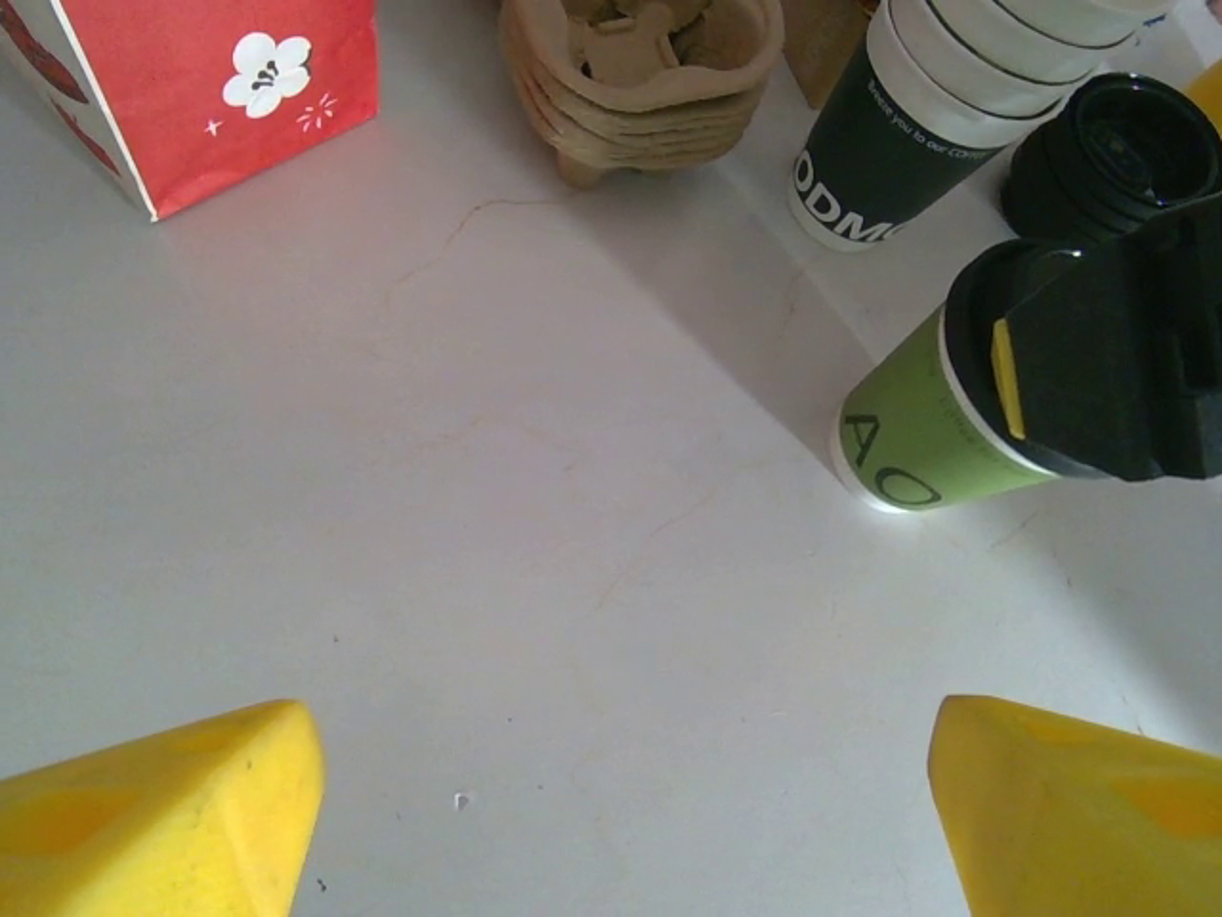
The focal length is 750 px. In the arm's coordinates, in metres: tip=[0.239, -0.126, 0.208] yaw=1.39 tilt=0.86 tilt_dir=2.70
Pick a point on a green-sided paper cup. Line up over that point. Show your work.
Green-sided paper cup: at (913, 434)
Going straight down, the gripper lands at: (468, 746)
Gap right in the picture ≈ 0.148 m
Gap up in the picture ≈ 0.106 m
Picture right, in the arm's axes = (cos(yaw), sin(yaw)) = (cos(1.39), sin(1.39)) = (0.180, 0.984)
Picture up, in the arm's axes = (-sin(yaw), cos(yaw)) = (-0.984, 0.180)
Move = gap right · picture right + gap up · picture up = 0.148 · (0.180, 0.984) + 0.106 · (-0.984, 0.180) = (-0.078, 0.165) m
Goal = tip + move = (0.239, -0.126) + (-0.078, 0.165) = (0.161, 0.039) m
Distance to move = √((-0.078)² + 0.165²) = 0.183 m
Lined up before moving (within 0.02 m)? 0.183 ≥ 0.02, so no
